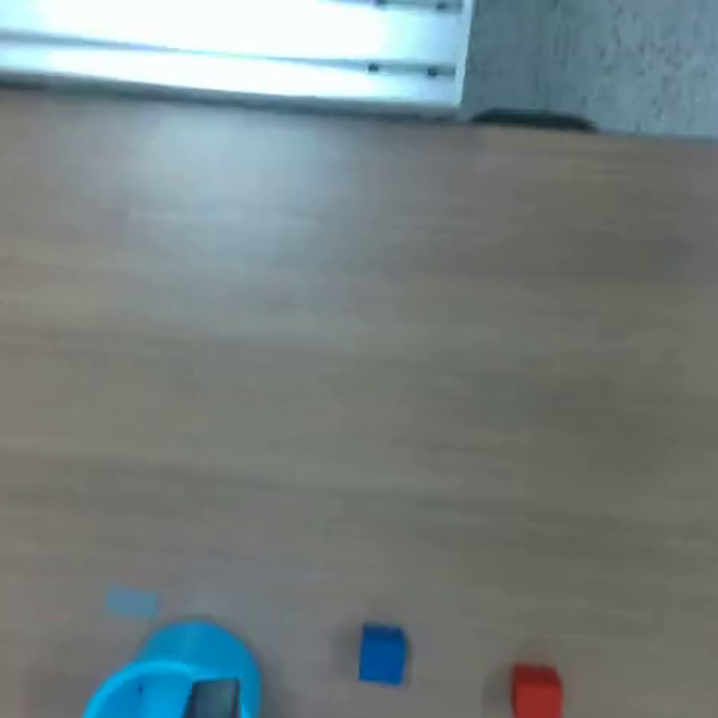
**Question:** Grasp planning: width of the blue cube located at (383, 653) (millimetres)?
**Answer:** 29 mm.

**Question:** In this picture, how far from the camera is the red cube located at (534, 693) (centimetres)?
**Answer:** 55.4 cm.

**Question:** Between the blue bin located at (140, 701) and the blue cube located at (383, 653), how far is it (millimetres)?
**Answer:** 159 mm.

